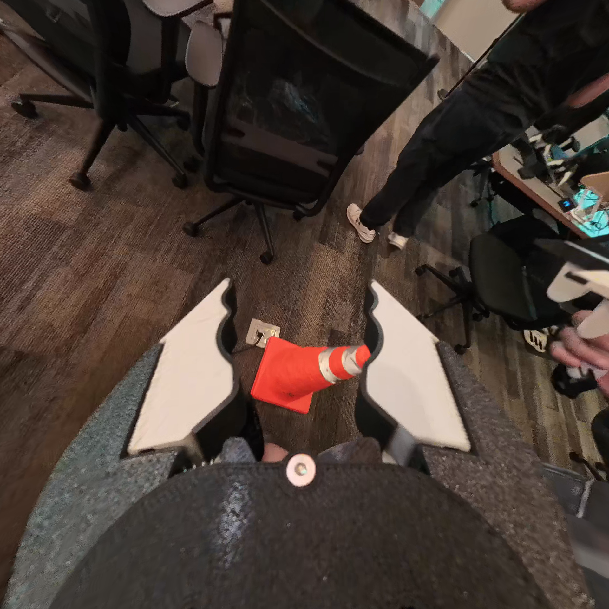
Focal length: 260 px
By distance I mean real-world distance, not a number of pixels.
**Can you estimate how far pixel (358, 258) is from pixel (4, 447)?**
Roughly 174.4 cm.

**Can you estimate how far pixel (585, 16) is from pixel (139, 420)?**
Roughly 145.6 cm.

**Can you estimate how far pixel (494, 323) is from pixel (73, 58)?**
Roughly 280.6 cm.

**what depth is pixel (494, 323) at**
Roughly 213.5 cm.

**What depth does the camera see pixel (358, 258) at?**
Roughly 169.4 cm.

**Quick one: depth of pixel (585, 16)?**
Roughly 77.6 cm.

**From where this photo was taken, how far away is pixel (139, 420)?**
Roughly 6.4 cm.

